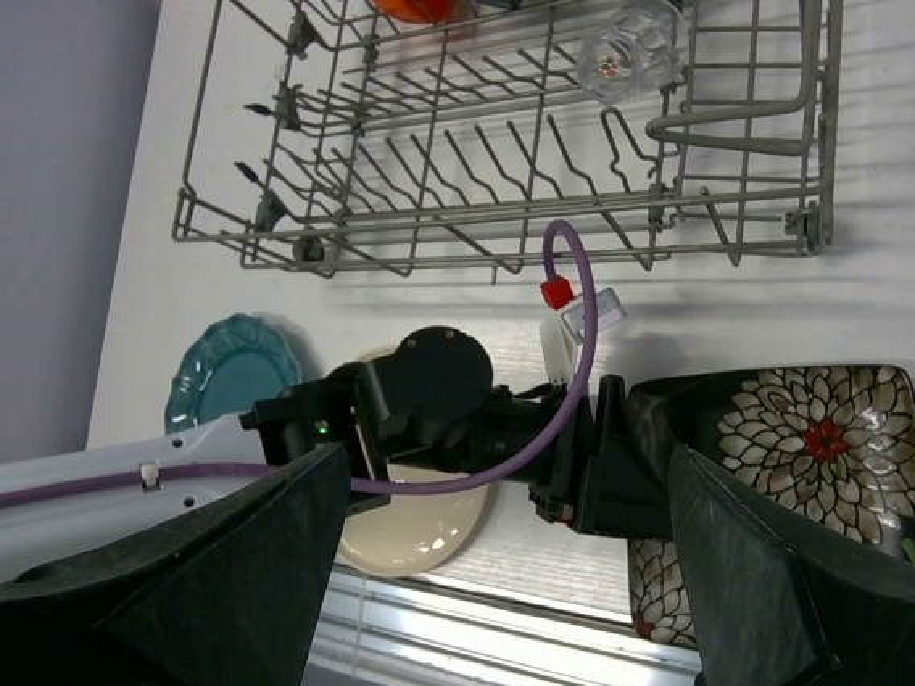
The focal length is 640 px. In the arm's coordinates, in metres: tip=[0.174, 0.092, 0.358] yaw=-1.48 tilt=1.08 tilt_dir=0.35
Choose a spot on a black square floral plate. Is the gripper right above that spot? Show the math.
Black square floral plate: pixel (825, 438)
Spot straight below the gripper: (730, 471)
Offset right in the image ≈ 0.065 m
Offset up in the image ≈ 0.022 m
Image right, in the arm's axes = (cos(yaw), sin(yaw)) = (cos(-1.48), sin(-1.48)) = (0.091, -0.996)
Image up, in the arm's axes = (-sin(yaw), cos(yaw)) = (0.996, 0.091)
Move = offset right × image right + offset up × image up = 0.065 × (0.091, -0.996) + 0.022 × (0.996, 0.091) = (0.028, -0.063) m
Goal = tip + move = (0.174, 0.092) + (0.028, -0.063) = (0.202, 0.029) m
Length of the move = √(0.028² + (-0.063)²) = 0.069 m
Lined up (within 0.02 m)? 0.069 ≥ 0.02, so no
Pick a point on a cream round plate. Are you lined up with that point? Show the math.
Cream round plate: pixel (403, 538)
Spot straight below the gripper: (730, 471)
Offset right in the image ≈ -0.282 m
Offset up in the image ≈ -0.061 m
Image right, in the arm's axes = (cos(yaw), sin(yaw)) = (cos(-1.48), sin(-1.48)) = (0.091, -0.996)
Image up, in the arm's axes = (-sin(yaw), cos(yaw)) = (0.996, 0.091)
Move = offset right × image right + offset up × image up = -0.282 × (0.091, -0.996) + (-0.061) × (0.996, 0.091) = (-0.086, 0.275) m
Goal = tip + move = (0.174, 0.092) + (-0.086, 0.275) = (0.088, 0.367) m
Length of the move = √((-0.086)² + 0.275²) = 0.288 m
Lined up (within 0.02 m)? 0.288 ≥ 0.02, so no
